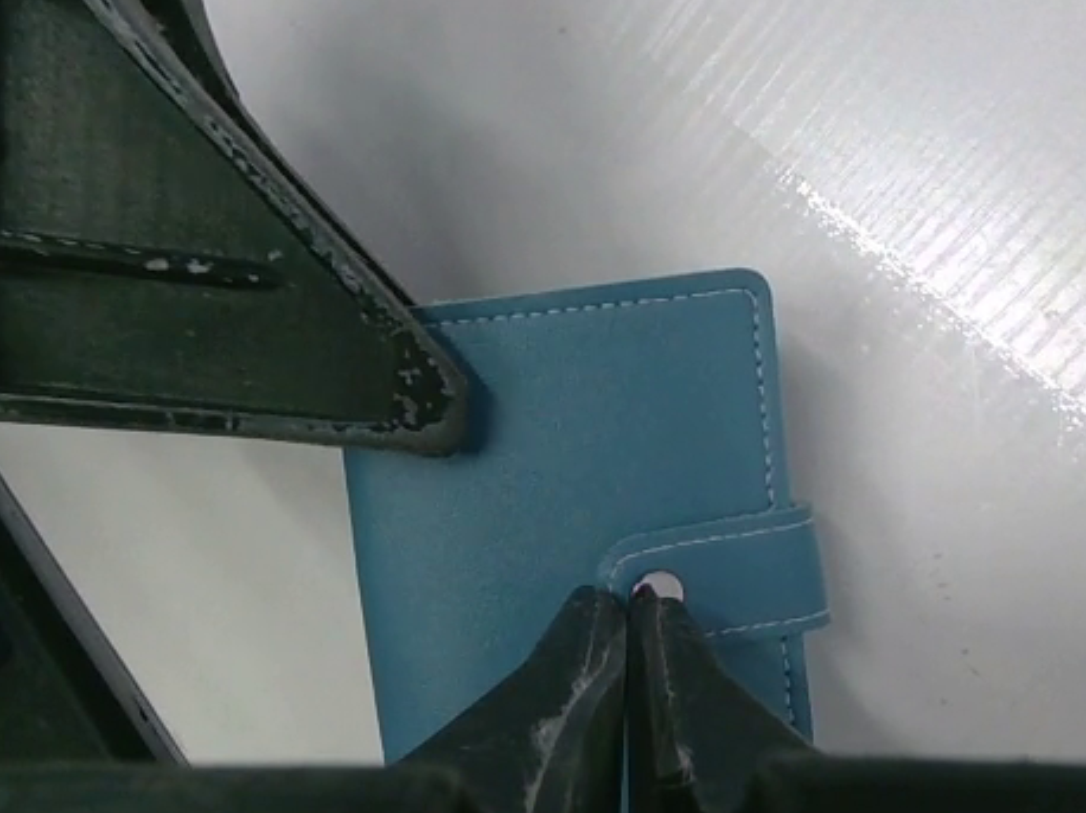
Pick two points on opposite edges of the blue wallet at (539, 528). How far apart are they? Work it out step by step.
Actual size ~ 7.0 cm
Edges: (357, 550), (788, 499)
Apparent size = sqrt((788 - 357)**2 + (550 - 499)**2) = 434 px
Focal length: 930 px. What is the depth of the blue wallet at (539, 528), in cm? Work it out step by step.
Depth = focal length * actual size / apparent size = 930 * 7.0 / 434 = 15.0 cm
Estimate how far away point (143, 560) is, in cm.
26.4
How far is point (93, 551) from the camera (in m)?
0.27
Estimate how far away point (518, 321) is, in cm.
15.2
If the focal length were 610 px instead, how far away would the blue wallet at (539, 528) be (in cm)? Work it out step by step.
Depth = focal length * actual size / apparent size = 610 * 7.0 / 434 = 9.8 cm
